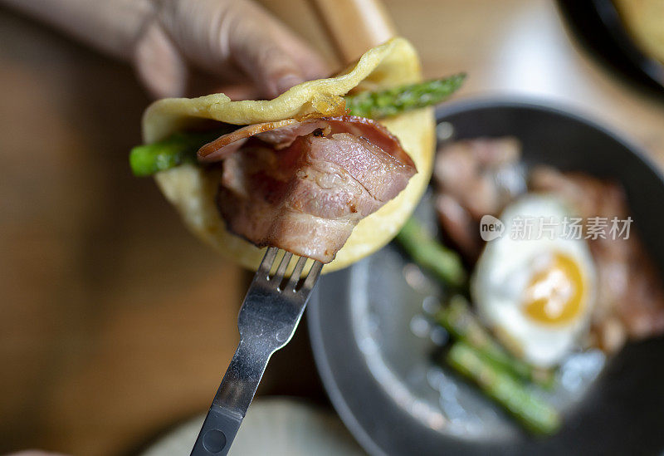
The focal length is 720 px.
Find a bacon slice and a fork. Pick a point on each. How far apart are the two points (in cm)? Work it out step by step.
Bacon slice: at (306, 181), depth ≈ 24.0 cm
Fork: at (256, 345), depth ≈ 24.3 cm
Difference in the image plane ≈ 5.8 cm
Depth difference = 24.3 - 24.0 = 0.3 cm
Distance = √(difference in the image plane² + depth difference²) = √(5.8² + 0.3²) = 5.8 cm
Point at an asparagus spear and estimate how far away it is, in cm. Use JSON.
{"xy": [353, 104], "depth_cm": 28.5}
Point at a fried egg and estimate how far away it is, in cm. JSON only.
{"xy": [535, 281], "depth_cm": 40.0}
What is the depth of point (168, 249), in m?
0.39
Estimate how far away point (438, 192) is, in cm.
41.9
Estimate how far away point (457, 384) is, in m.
0.41
